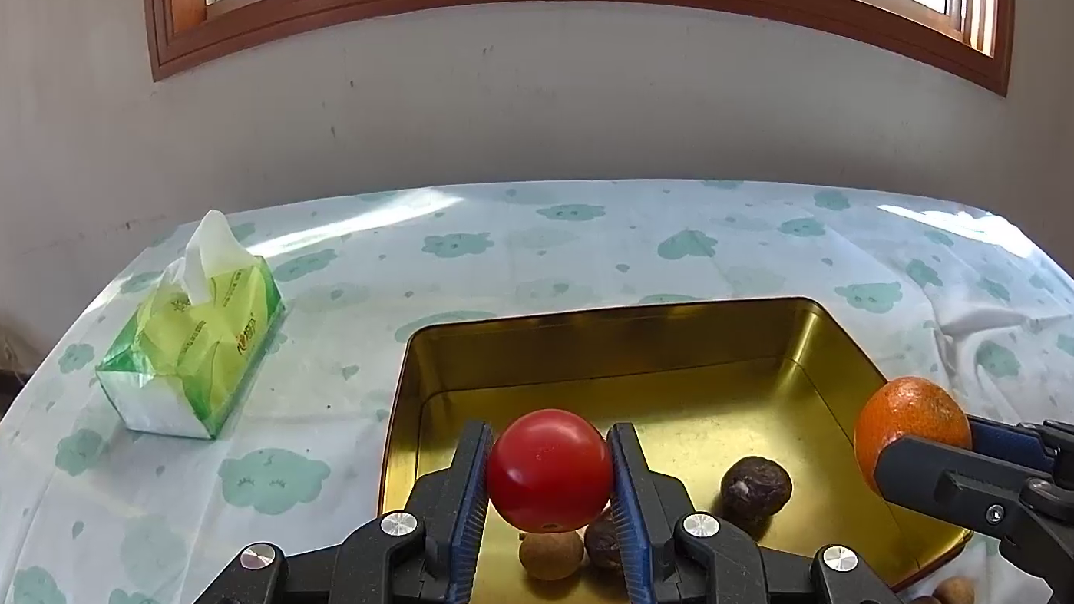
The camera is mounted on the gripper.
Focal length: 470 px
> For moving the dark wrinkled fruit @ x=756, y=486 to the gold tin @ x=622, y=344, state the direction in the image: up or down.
Up.
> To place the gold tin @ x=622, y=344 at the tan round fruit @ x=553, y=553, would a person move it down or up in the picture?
Down.
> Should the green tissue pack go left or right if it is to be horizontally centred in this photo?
Right.
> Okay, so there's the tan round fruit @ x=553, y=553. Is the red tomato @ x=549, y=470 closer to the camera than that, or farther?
Closer.
